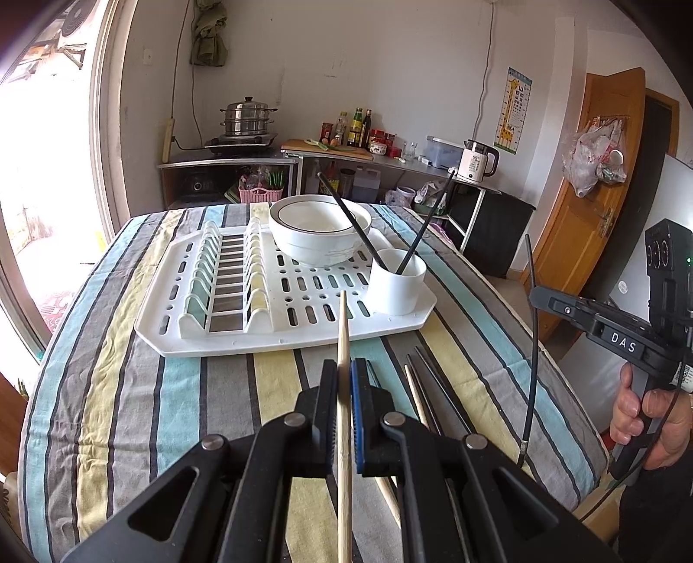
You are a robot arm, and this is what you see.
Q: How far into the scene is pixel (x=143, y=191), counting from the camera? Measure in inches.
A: 36.2
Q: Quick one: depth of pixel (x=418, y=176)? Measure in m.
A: 1.616
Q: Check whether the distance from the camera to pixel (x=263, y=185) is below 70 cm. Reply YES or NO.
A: NO
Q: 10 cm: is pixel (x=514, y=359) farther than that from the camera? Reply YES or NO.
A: YES
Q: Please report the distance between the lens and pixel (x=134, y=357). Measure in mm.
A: 230
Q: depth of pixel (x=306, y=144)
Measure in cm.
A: 118.4
